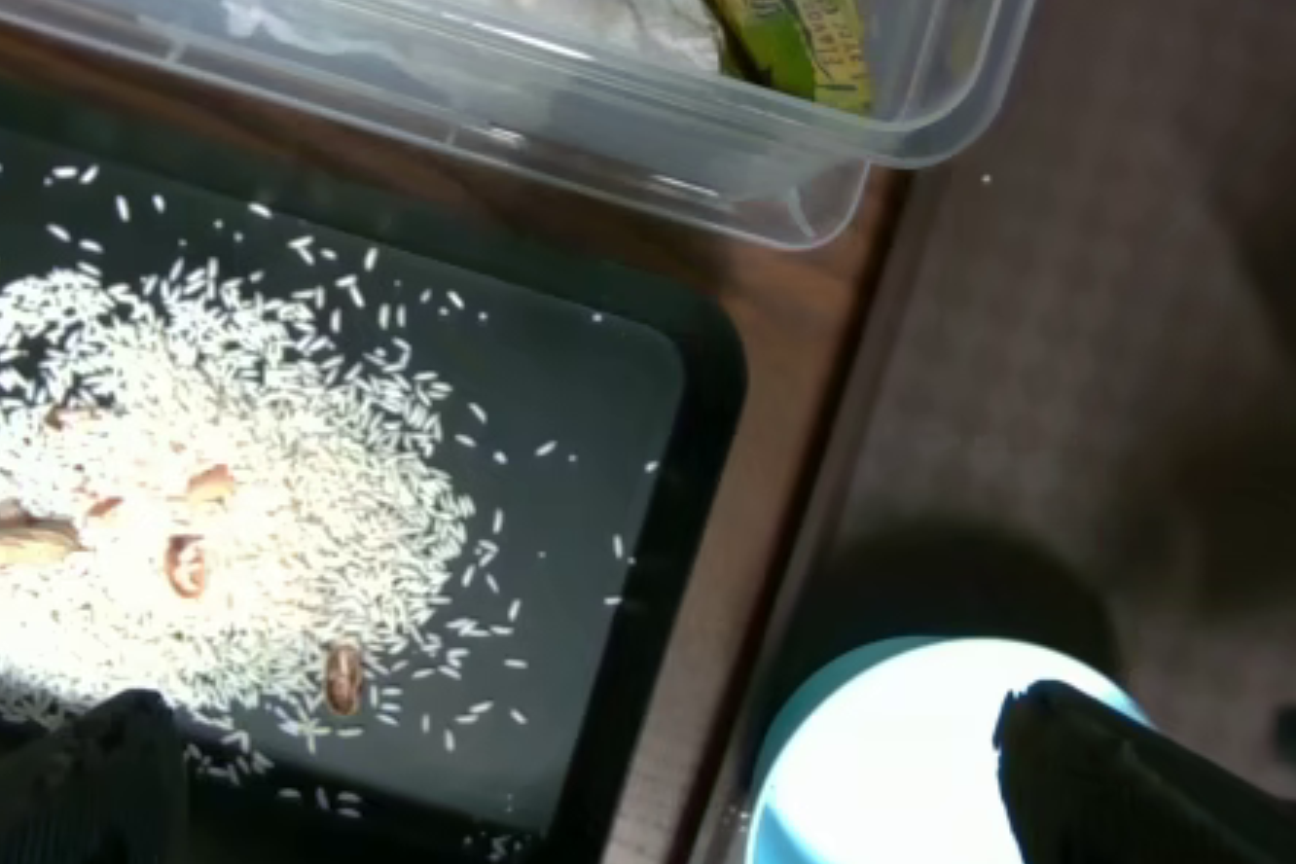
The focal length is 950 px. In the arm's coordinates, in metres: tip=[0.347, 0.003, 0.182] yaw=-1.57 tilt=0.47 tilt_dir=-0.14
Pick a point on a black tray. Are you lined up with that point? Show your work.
Black tray: at (614, 340)
Where the gripper would land: (536, 520)
Gap right in the image ≈ 0.023 m
Gap up in the image ≈ 0.055 m
Image right, in the arm's axes = (cos(yaw), sin(yaw)) = (cos(-1.57), sin(-1.57)) = (0.001, -1.000)
Image up, in the arm's axes = (-sin(yaw), cos(yaw)) = (1.000, 0.001)
Move = gap right * image right + gap up * image up = 0.023 * (0.001, -1.000) + 0.055 * (1.000, 0.001) = (0.055, -0.023) m
New position = tip + move = (0.347, 0.003) + (0.055, -0.023) = (0.402, -0.020) m
Distance to move = sqrt(0.055^2 + (-0.023)^2) = 0.060 m
Lined up (within 0.02 m)? 0.060 >= 0.02, so no
